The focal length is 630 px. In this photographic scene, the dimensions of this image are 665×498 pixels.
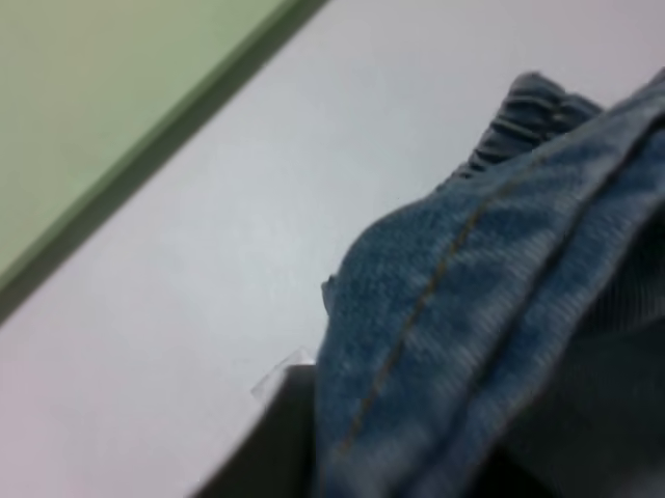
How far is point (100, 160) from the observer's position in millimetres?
300

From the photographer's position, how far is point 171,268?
27.9cm

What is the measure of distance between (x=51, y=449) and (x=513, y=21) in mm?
279

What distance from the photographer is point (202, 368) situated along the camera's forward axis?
26.0 centimetres

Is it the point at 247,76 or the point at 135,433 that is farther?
the point at 247,76

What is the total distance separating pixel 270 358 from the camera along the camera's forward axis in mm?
257

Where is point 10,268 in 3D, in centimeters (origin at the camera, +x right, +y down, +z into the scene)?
(-14.5, 0.8, 28.6)

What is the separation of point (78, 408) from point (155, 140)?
4.97 inches

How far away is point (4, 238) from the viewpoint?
0.956ft

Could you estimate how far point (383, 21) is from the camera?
0.316m

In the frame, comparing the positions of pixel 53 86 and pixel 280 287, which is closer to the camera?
pixel 280 287

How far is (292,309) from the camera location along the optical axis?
26.4 cm

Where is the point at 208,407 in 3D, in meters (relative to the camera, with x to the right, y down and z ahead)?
(-0.051, 0.063, 0.254)

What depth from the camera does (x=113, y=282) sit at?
28.0 centimetres

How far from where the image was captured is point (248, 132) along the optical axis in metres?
0.299

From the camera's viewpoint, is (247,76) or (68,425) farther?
(247,76)

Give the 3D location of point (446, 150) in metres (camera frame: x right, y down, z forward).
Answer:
(0.050, -0.044, 0.282)

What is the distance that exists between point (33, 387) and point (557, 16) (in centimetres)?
28.9

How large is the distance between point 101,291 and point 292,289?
86mm

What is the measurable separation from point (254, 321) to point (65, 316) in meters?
0.084

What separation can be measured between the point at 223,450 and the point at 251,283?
0.224ft
